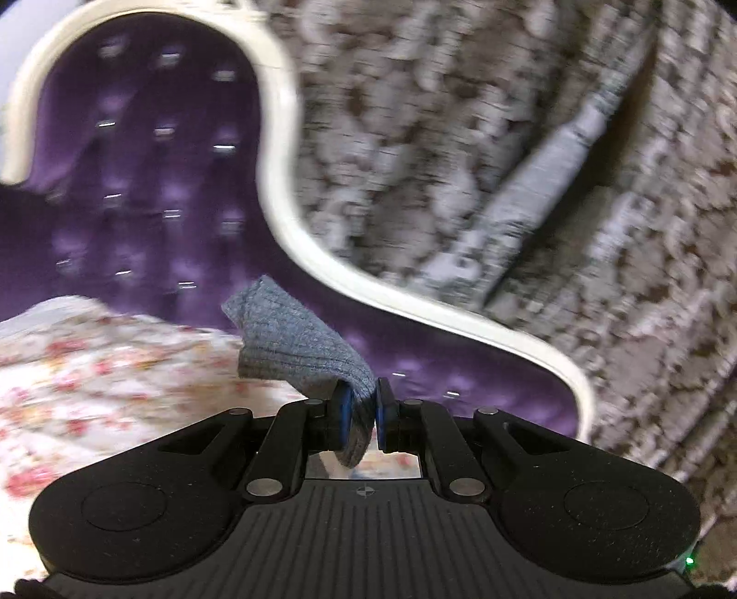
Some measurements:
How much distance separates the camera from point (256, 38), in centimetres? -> 40.1 cm
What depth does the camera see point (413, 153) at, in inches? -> 19.9 in
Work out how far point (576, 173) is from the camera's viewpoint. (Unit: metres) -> 0.421 m
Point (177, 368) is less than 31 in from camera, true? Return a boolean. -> true
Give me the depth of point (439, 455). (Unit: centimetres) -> 7.1 cm
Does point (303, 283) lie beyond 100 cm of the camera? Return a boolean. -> false
